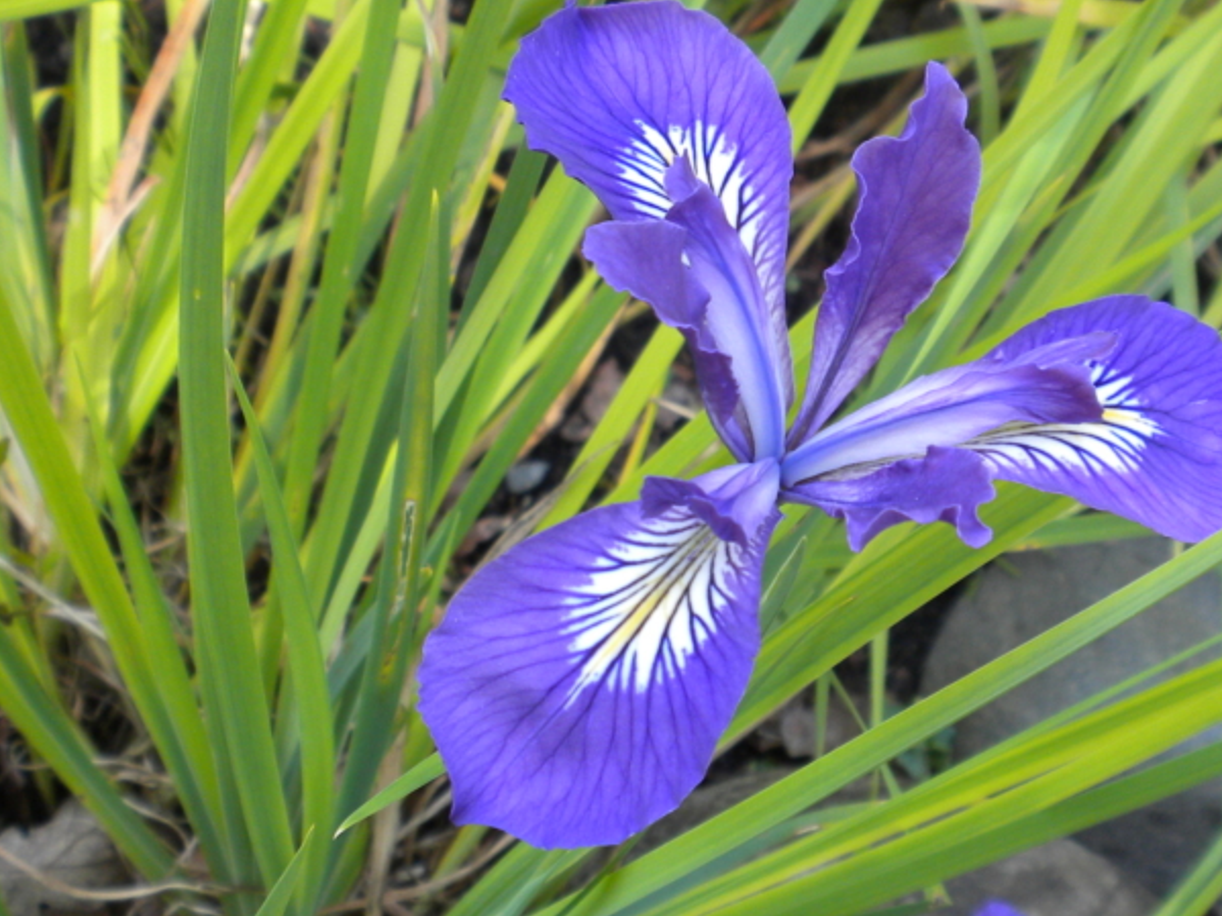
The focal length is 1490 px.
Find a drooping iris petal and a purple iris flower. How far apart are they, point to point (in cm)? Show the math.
Drooping iris petal: at (602, 659), depth ≈ 12.7 cm
Purple iris flower: at (682, 560), depth ≈ 13.5 cm
Gap across the image ≈ 1.0 cm
Depth gap = 13.5 - 12.7 = 0.8 cm
Straight-line distance = sqrt(gap across the image^2 + depth gap^2) = sqrt(1.0^2 + 0.8^2) = 1.3 cm
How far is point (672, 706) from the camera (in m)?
0.12
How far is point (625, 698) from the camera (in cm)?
12.6
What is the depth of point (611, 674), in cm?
12.7
